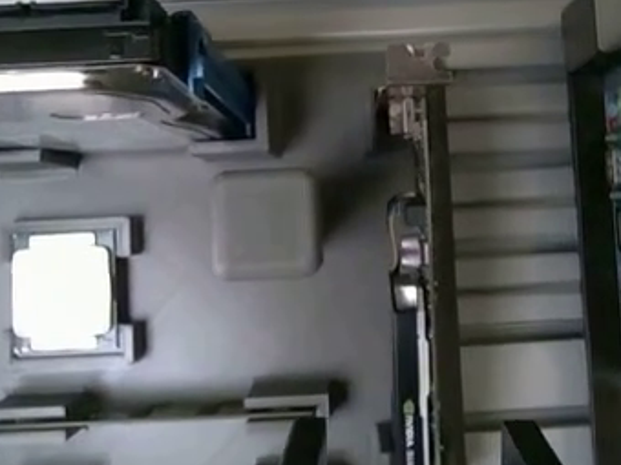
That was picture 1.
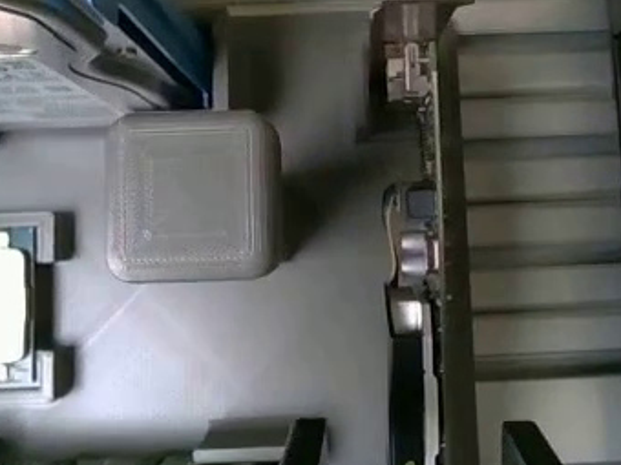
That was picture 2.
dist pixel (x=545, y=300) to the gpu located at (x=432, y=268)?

about 9.8 centimetres

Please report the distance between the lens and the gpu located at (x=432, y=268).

about 18.1 centimetres

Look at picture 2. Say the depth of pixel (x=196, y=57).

about 22.0 centimetres

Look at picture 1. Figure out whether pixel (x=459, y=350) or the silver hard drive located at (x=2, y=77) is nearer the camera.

the silver hard drive located at (x=2, y=77)

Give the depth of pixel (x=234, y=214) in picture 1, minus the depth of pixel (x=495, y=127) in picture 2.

-7.2 centimetres

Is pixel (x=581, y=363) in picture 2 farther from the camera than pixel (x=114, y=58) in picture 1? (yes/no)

yes

